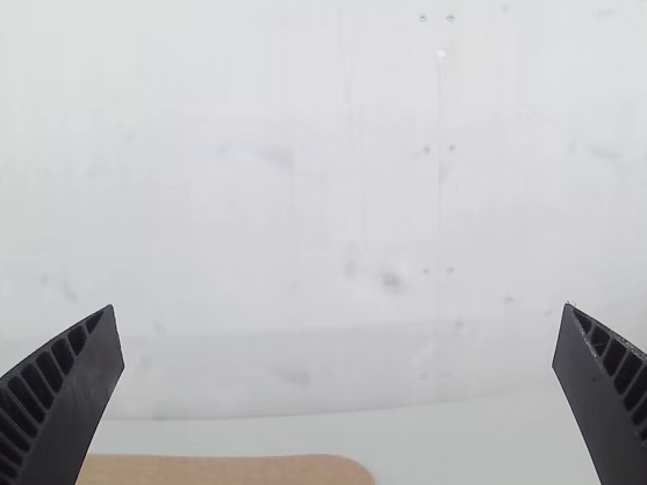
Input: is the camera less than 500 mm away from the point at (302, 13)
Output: no
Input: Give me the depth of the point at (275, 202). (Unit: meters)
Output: It's 0.748 m away.
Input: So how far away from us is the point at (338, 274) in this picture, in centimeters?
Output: I'd say 78.0 cm.
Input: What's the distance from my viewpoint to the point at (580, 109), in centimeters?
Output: 70.2 cm or so.
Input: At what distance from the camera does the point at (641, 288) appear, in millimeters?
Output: Somewhere near 786 mm.
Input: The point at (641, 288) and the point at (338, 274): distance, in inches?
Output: That's roughly 16.5 in.
